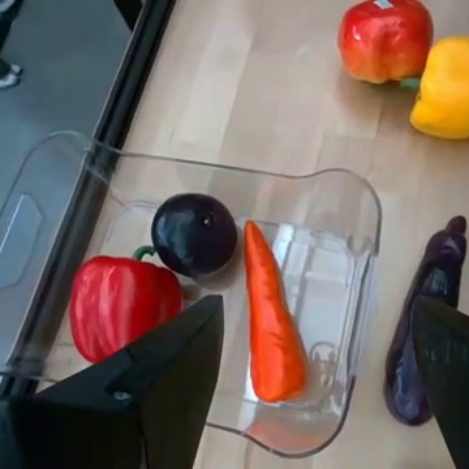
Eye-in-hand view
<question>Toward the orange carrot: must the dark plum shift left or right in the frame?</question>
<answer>right</answer>
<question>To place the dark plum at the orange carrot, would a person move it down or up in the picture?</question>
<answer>down</answer>
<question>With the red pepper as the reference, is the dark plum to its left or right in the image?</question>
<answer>right</answer>
